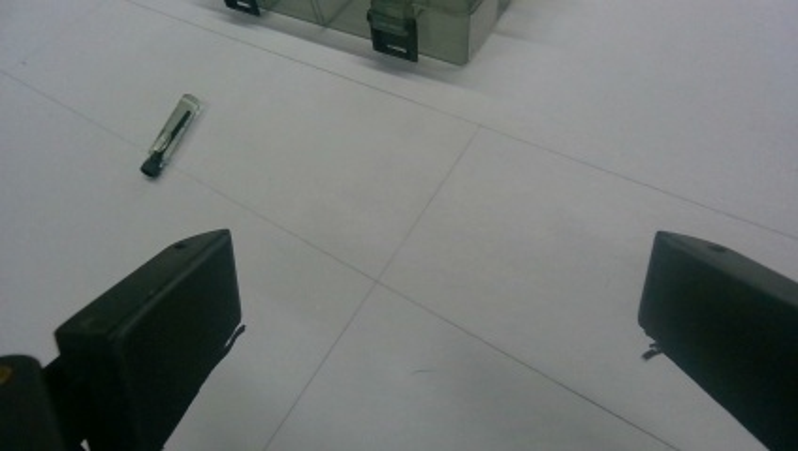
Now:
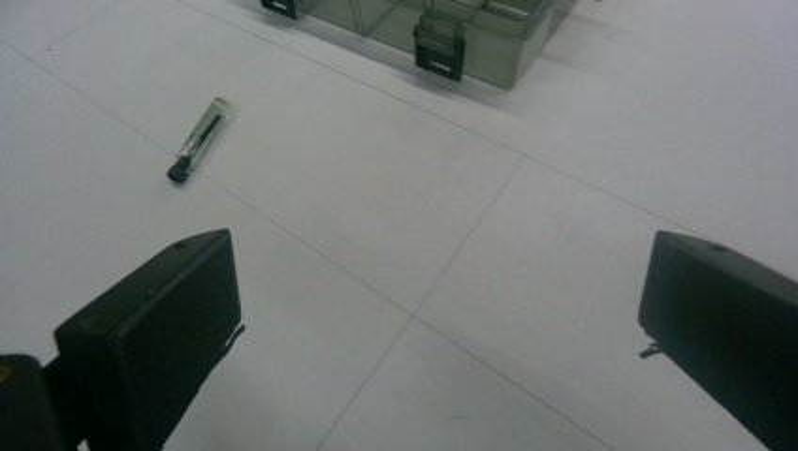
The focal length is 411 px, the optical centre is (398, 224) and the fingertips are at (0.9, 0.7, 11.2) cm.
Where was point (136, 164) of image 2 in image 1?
[110, 162]
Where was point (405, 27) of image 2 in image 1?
[362, 14]
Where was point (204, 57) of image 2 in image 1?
[172, 58]
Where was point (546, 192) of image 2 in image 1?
[502, 158]
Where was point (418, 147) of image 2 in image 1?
[379, 126]
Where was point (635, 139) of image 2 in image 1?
[587, 103]
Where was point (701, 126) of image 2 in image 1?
[650, 88]
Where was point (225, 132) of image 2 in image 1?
[195, 126]
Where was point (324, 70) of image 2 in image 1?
[288, 62]
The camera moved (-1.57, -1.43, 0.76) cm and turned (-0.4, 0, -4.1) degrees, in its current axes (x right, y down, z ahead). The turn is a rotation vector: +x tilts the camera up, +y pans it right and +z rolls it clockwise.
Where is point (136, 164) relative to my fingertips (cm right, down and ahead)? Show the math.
In image 1: (110, 162)
Lens distortion: small
With the camera's turn undone = (110, 162) rotated by (0.4, 0, 4.1) degrees = (115, 139)
Parallax in y = 139 - 164 = -25 px
Pixels from centre = 139 - 224 = -85 px
Depth = (focal length * move down - pixels from centre * move ahead) / parallax = (411 * (-1.43) - (-85) * 0.76) / (-25) = (-587.73 - (-64.6)) / (-25) = -523.13 / (-25) = 20.9 cm
Right of the camera ~ -13.5 cm
Down from the camera ~ -3.1 cm
From the fingertips = (right, down, depth) - fingertips = (-13.5, -3.1, 20.9) - (0.9, 0.7, 11.2) = (-14.4, -3.8, 9.7) cm
Between the fingers? no
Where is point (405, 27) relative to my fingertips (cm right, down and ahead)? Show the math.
In image 1: (362, 14)
Lens distortion: small
With the camera's turn undone = (362, 14) rotated by (0.4, 0, 4.1) degrees = (377, 8)
Parallax in x = 377 - 405 = -28 px
Pixels from centre = 377 - 398 = -21 px
Depth = (focal length * move right - pixels from centre * move ahead) / parallax = (411 * (-1.57) - (-21) * 0.76) / (-28) = (-645.27 - (-15.96)) / (-28) = -629.31 / (-28) = 22.5 cm
Right of the camera = (x - centre x) * depth / focal length = (405 - 398) * 22.5 / 411 = 0.4 cm
Down from the camera = (y - centre y) * depth / focal length = (27 - 224) * 22.5 / 411 = -10.8 cm
From the fingertips = (right, down, depth) - fingertips = (0.4, -10.8, 22.5) - (0.9, 0.7, 11.2) = (-0.5, -11.5, 11.3) cm
Between the fingers? no
